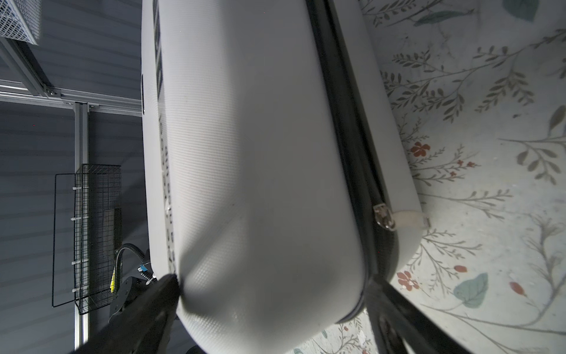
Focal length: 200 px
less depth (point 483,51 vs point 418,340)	Point 418,340.
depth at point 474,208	16 centimeters.
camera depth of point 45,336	56 centimeters.
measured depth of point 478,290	16 centimeters.
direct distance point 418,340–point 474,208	16 centimeters.
